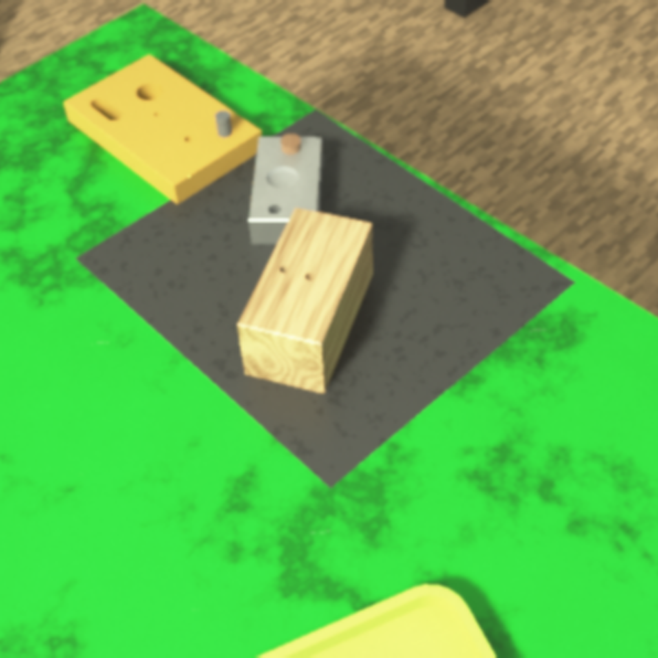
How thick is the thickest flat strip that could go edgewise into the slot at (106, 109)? 1.5 cm
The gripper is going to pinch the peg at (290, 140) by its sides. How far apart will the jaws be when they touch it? 1.8 cm
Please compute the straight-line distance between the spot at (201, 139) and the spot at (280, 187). 9.8 cm
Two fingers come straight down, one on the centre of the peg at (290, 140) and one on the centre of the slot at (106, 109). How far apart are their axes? 18.6 cm
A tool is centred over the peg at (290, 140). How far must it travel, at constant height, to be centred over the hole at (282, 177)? 3.9 cm
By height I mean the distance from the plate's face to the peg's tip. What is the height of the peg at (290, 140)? 0.8 cm
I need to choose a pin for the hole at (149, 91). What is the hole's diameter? 2.6 cm
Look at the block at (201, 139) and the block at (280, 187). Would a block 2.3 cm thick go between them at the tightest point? no
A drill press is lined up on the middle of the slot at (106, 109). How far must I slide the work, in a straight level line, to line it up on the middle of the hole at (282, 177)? 19.7 cm
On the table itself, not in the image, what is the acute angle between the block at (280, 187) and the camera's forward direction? 5 deg
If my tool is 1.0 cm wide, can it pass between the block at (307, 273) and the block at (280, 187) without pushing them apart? yes
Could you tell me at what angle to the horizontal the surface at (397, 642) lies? 0 deg
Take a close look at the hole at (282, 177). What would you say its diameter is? 2.8 cm
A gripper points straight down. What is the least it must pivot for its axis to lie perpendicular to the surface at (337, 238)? 0 deg
